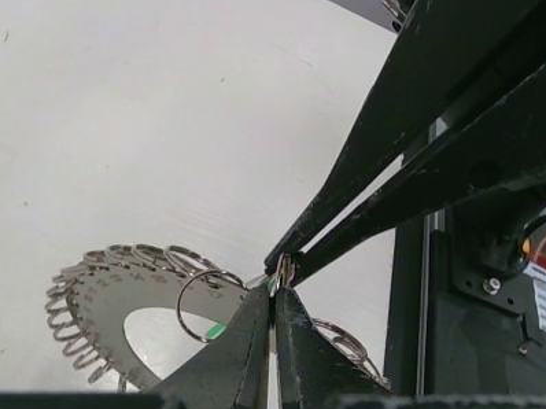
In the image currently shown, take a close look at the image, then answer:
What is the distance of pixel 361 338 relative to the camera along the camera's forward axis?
376mm

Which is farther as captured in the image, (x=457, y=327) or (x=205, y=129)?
(x=205, y=129)

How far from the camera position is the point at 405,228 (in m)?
0.465

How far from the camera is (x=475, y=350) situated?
0.401 meters

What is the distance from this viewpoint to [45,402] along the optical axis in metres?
0.034

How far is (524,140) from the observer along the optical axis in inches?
4.75

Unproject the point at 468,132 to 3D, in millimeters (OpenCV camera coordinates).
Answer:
(47, -17, 129)

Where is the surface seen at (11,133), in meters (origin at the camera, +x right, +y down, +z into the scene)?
(-0.181, -0.049, 0.375)

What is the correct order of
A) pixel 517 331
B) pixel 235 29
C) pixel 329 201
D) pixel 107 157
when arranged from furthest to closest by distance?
pixel 235 29 > pixel 517 331 > pixel 107 157 > pixel 329 201

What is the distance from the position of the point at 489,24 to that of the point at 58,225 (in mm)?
299

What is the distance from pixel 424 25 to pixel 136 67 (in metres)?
0.376

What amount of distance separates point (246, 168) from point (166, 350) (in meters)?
0.170

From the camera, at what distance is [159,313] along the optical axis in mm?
331

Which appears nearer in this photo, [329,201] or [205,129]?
[329,201]

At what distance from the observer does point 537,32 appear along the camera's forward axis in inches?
4.45

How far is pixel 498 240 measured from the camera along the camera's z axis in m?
0.466

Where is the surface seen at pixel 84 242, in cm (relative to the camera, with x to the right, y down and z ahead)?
(-12.1, 2.4, 34.4)

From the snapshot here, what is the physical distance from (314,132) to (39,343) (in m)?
0.296

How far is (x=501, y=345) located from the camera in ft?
1.352

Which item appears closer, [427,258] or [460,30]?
[460,30]

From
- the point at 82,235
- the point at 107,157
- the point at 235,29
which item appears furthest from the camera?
the point at 235,29

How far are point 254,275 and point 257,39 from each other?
0.907 ft

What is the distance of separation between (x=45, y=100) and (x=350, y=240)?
0.322m
